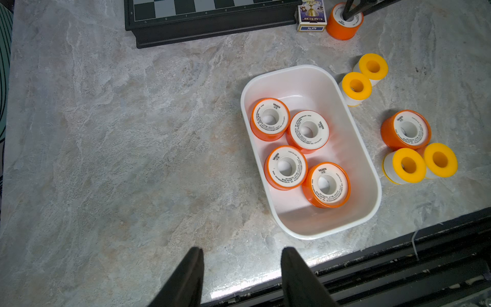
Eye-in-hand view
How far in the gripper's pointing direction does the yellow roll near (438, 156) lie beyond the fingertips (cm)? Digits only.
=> 20.8
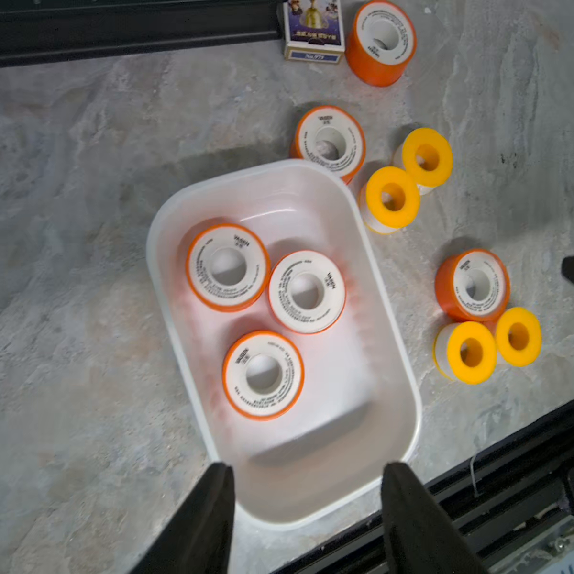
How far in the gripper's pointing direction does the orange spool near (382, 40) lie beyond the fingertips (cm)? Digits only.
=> 36.4
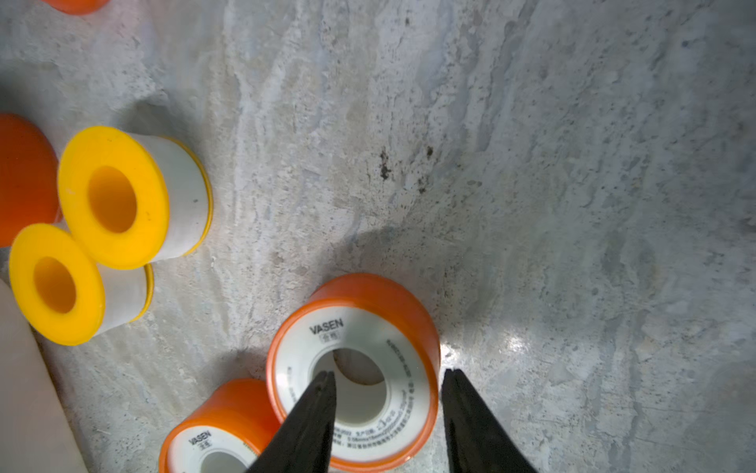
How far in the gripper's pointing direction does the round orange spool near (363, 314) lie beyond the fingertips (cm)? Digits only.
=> 0.9
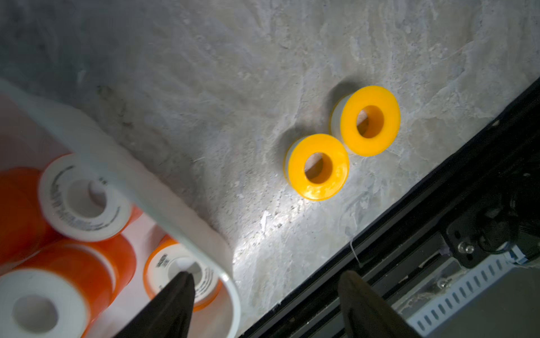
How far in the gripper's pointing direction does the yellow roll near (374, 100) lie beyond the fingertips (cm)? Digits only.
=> 11.2
